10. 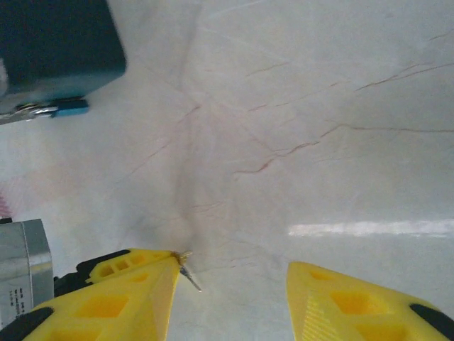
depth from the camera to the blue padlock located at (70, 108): 22.8 cm
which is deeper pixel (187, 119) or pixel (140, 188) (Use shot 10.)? Pixel (140, 188)
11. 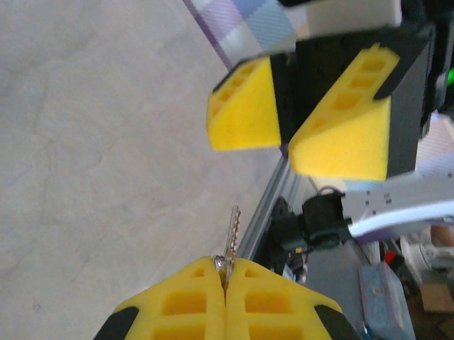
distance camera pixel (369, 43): 12.6 cm
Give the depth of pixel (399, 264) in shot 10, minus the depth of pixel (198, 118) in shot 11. -38.2 cm
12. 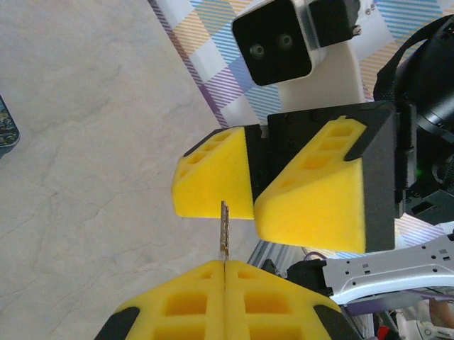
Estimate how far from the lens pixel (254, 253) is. 60.4 cm
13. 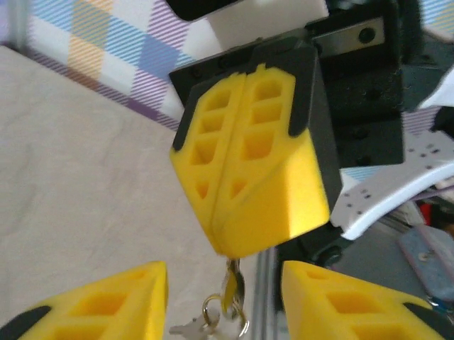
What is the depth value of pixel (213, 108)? 10.7 cm
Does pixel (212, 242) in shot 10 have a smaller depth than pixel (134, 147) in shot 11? Yep
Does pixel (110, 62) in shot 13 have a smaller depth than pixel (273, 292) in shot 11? Nope
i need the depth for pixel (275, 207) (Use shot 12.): 9.3 cm
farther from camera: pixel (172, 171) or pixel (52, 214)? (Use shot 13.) Pixel (172, 171)
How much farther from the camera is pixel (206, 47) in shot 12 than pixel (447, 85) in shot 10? 67.0 cm
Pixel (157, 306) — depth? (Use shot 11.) 6.5 cm
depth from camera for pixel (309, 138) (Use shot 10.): 13.2 cm
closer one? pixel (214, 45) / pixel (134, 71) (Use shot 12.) Pixel (134, 71)
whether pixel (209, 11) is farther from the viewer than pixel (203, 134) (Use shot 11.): Yep
